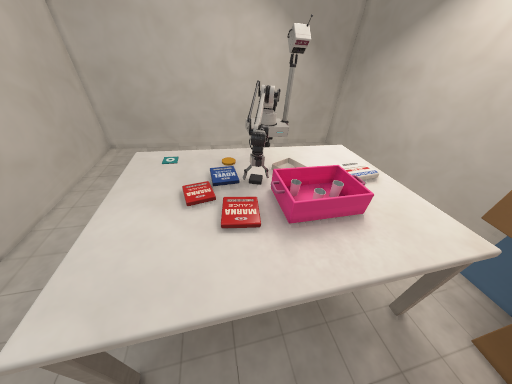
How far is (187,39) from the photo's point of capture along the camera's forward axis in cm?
244.8

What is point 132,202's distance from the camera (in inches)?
35.71

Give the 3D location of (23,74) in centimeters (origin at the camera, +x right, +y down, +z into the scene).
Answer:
(-217.1, -109.7, 169.0)

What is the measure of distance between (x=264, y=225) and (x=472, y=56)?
2.513 meters

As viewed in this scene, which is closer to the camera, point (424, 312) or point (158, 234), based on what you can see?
point (158, 234)

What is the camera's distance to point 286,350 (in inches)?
41.89

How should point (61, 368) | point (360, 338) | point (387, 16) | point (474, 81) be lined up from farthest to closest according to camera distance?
point (387, 16) > point (474, 81) > point (360, 338) > point (61, 368)

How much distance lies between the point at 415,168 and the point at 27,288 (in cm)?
375.7

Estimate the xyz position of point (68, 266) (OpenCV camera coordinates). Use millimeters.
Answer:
(-650, 258, 627)

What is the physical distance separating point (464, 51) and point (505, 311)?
7.279ft

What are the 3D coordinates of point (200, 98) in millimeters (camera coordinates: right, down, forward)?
(-887, -1495, 2894)

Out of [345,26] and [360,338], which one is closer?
[360,338]

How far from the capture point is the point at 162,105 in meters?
2.834

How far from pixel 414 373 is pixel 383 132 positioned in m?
2.584

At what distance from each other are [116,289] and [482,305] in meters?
2.314

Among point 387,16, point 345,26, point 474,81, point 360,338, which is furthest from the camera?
point 345,26

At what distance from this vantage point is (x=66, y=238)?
1.585m

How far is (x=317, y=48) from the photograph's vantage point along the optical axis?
2.849 meters

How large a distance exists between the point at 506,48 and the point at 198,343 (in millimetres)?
3148

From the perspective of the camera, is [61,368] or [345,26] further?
[345,26]

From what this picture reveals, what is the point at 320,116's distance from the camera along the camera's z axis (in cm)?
353.5

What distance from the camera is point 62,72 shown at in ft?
7.069

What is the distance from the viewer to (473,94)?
166.2 centimetres
